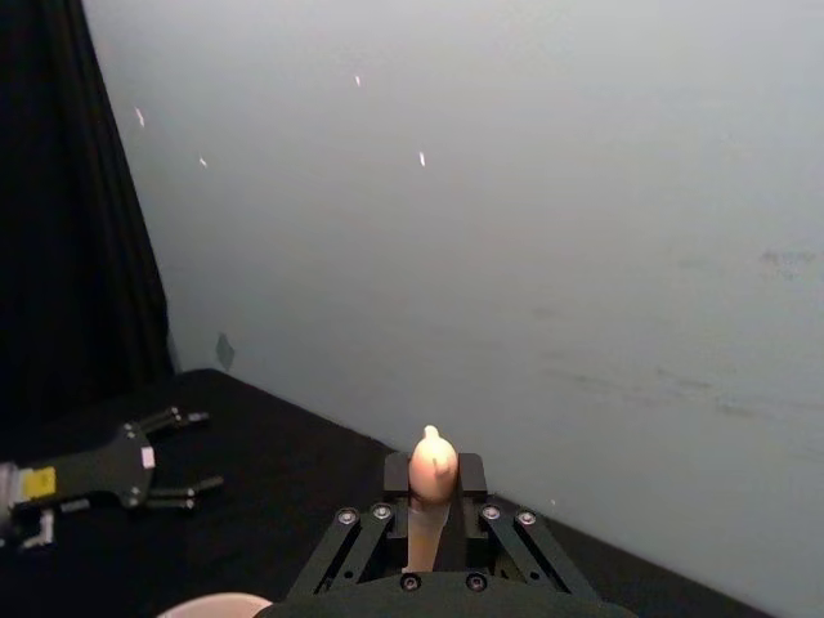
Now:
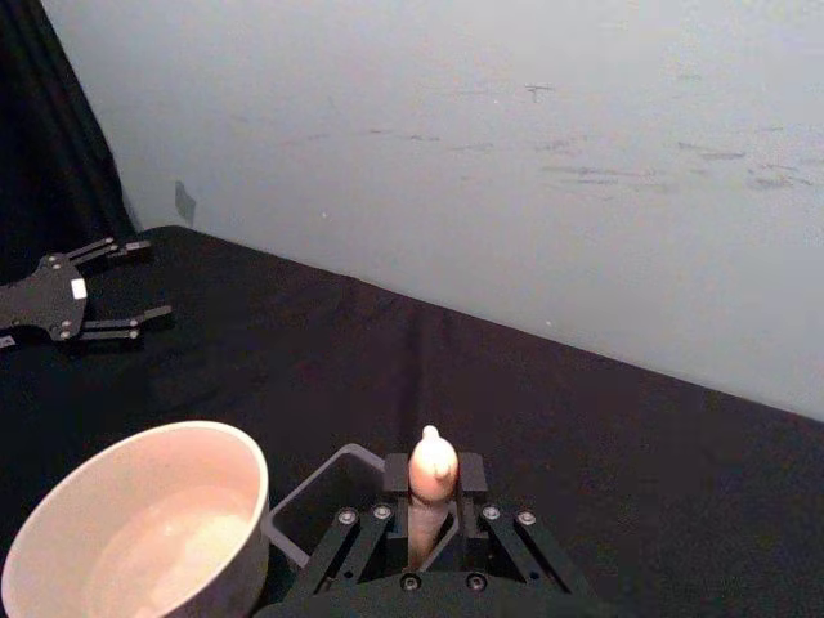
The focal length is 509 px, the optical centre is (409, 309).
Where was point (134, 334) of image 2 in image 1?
[191, 503]
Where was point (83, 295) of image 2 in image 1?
[151, 464]
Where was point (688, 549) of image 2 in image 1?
out of view
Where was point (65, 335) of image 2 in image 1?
[133, 502]
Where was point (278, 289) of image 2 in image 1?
[305, 446]
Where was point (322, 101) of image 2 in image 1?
[361, 292]
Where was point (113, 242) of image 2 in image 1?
[177, 412]
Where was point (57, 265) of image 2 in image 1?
[131, 434]
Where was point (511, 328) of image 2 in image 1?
[519, 506]
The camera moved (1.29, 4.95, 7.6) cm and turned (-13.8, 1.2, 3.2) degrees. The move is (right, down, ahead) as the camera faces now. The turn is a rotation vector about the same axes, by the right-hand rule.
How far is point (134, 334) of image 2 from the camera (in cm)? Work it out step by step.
Match in image 1: (191, 503)
Lens distortion: small
With the camera's turn undone = (191, 503) rotated by (13.8, -1.2, -3.2) degrees = (199, 384)
Shift in x = 199 - 134 = 65 px
Pixels from centre = 199 - 409 = -210 px
Depth = (focal length * move right - pixels from centre * move ahead) / shift = (509 * 1.29 - (-210) * 7.6) / 65 = (656.61 - (-1596)) / 65 = 2252.61 / 65 = 34.7 cm
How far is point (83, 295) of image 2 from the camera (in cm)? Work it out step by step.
Match in image 1: (151, 464)
Lens distortion: small
With the camera's turn undone = (151, 464) rotated by (13.8, -1.2, -3.2) degrees = (155, 352)
Shift in x = 155 - 83 = 72 px
Pixels from centre = 155 - 409 = -254 px
Depth = (focal length * move right - pixels from centre * move ahead) / shift = (509 * 1.29 - (-254) * 7.6) / 72 = (656.61 - (-1930.4)) / 72 = 2587.01 / 72 = 35.9 cm
